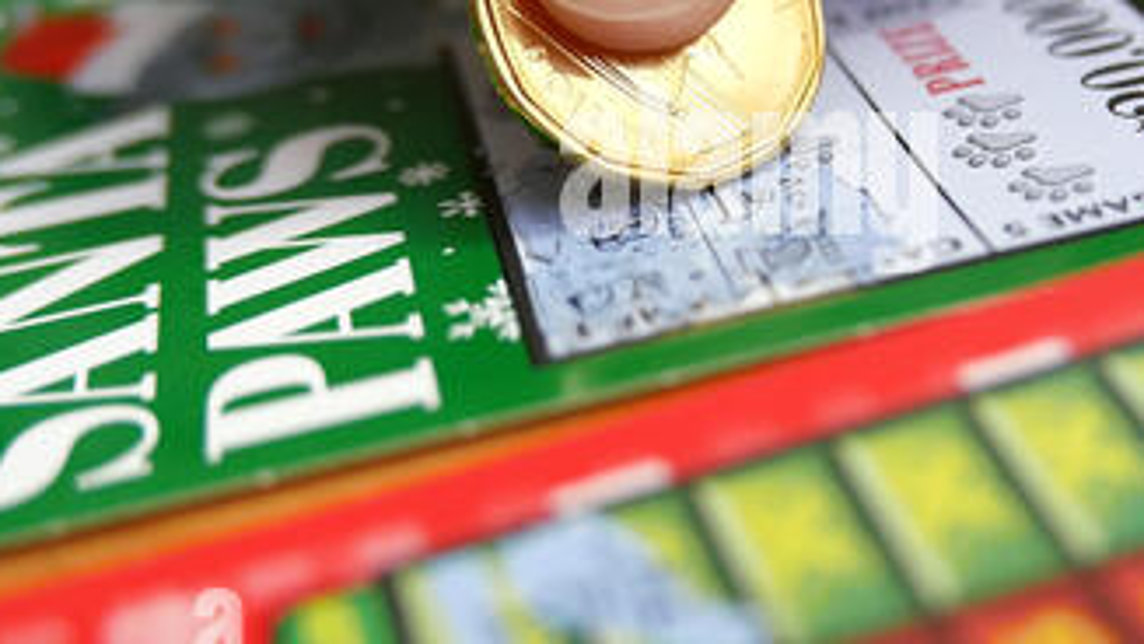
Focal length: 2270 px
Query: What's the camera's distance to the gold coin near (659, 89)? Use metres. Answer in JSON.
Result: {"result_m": 0.175}
